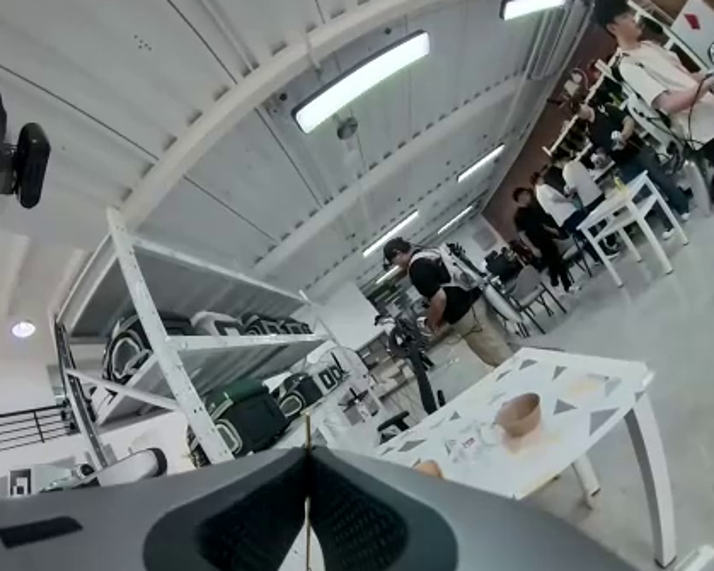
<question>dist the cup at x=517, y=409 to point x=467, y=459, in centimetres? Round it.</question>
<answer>17</answer>
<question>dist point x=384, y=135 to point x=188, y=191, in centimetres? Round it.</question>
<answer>223</answer>
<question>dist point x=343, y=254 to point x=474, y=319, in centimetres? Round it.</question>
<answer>339</answer>
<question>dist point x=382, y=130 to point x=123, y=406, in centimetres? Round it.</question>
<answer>328</answer>
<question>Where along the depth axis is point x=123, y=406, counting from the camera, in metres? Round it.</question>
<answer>0.63</answer>
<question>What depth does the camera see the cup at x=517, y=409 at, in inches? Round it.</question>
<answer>22</answer>
